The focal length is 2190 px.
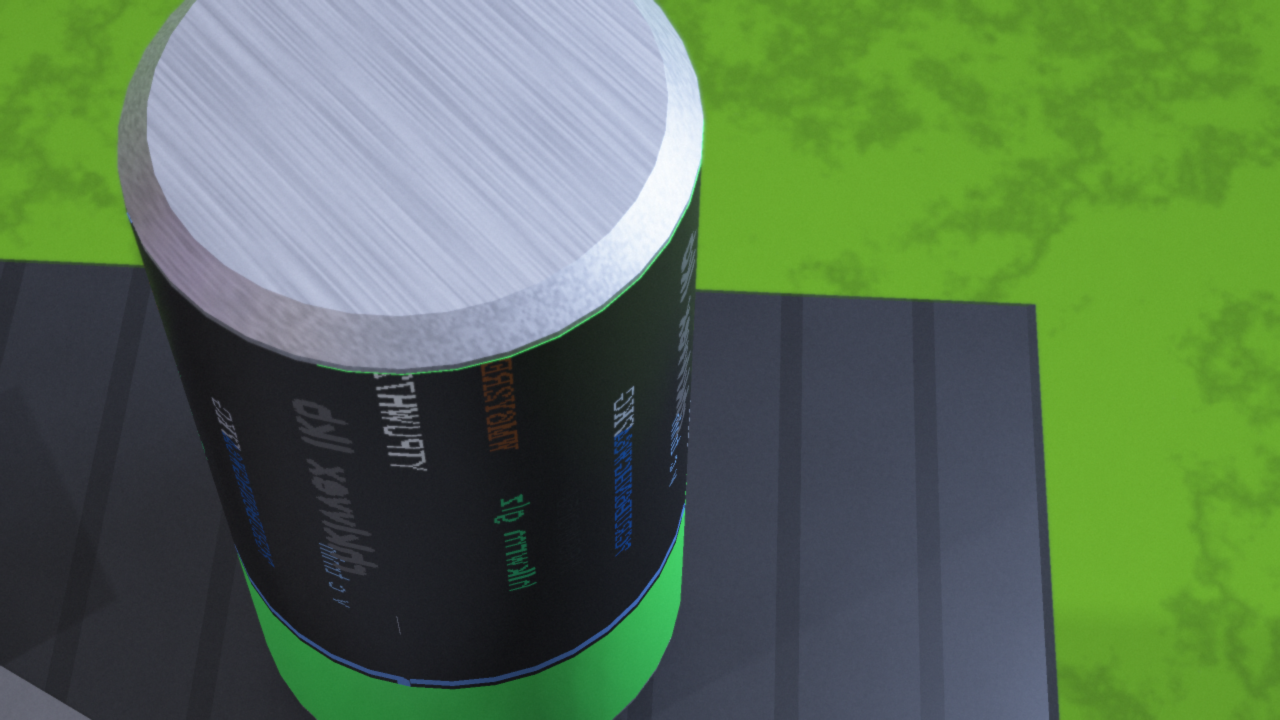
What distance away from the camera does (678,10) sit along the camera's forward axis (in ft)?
4.093

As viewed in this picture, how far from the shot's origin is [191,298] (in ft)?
0.768

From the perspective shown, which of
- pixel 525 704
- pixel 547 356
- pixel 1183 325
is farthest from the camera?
pixel 1183 325

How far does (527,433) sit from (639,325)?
18mm

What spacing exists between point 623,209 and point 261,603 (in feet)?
0.337

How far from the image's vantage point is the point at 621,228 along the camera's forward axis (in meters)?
0.235

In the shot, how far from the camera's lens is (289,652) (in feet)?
1.027

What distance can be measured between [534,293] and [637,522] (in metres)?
0.062

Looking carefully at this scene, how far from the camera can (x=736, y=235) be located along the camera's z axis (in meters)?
1.163

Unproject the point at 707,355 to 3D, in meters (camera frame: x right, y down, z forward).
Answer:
(0.011, -0.001, 0.371)

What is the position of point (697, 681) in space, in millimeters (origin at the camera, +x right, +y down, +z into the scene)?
(9, 50, 339)

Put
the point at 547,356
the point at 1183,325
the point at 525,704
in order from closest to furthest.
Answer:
1. the point at 547,356
2. the point at 525,704
3. the point at 1183,325

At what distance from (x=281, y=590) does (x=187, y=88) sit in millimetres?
77

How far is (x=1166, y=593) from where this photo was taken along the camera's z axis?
105.2cm

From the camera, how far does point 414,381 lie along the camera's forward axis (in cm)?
23.2

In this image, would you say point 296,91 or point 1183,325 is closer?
point 296,91

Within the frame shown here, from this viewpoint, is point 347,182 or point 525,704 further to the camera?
point 525,704

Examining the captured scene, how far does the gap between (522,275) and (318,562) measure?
0.202 feet

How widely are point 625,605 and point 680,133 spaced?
83mm

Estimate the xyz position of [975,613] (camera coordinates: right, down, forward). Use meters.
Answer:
(0.053, 0.040, 0.345)

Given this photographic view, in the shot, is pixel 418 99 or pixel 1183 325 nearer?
pixel 418 99

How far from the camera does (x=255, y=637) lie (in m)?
0.342

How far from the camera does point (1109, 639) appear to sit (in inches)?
40.89
